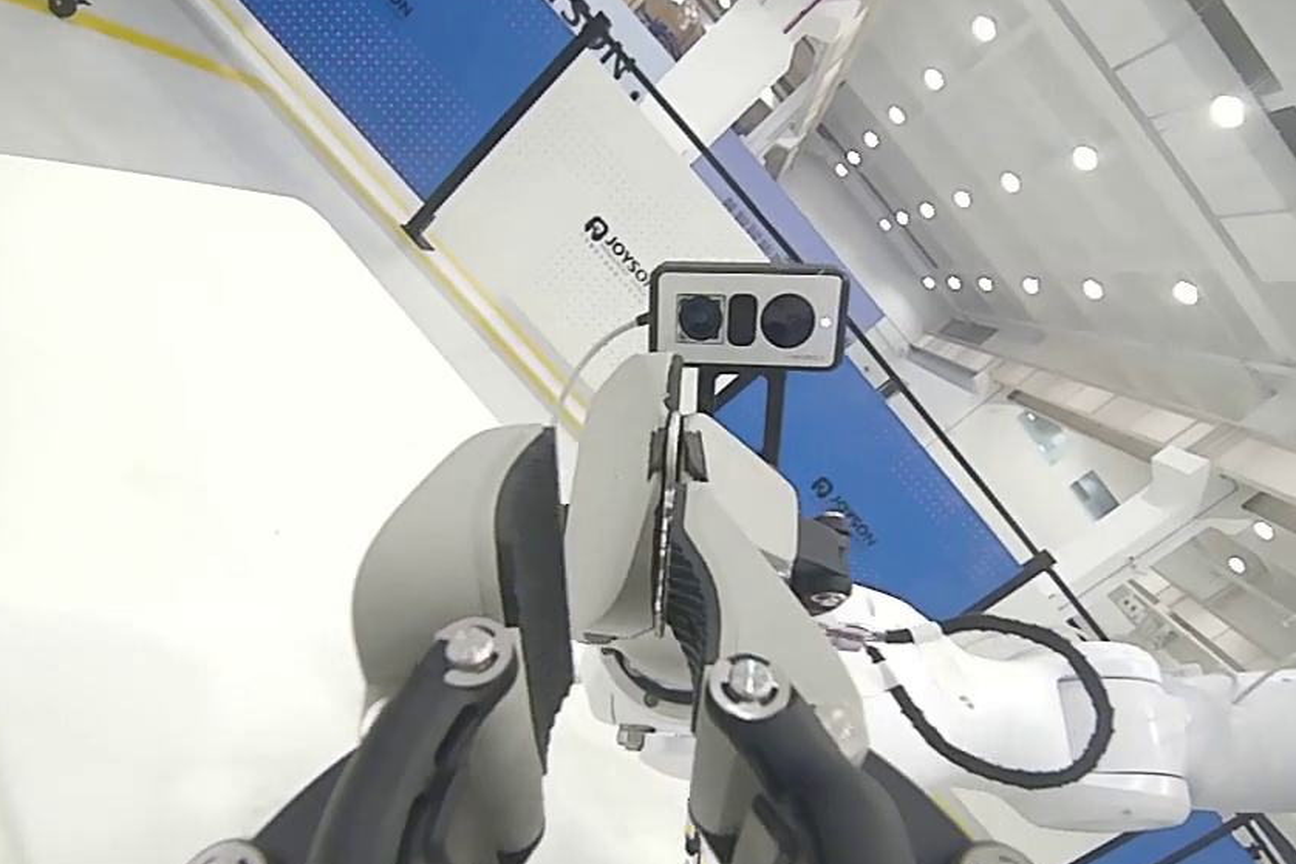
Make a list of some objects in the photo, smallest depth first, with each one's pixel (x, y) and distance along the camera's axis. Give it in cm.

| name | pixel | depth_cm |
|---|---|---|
| silver depth camera | [758, 316] | 24.7 |
| white partition panel | [566, 221] | 295.6 |
| blue partition panel | [916, 538] | 313.6 |

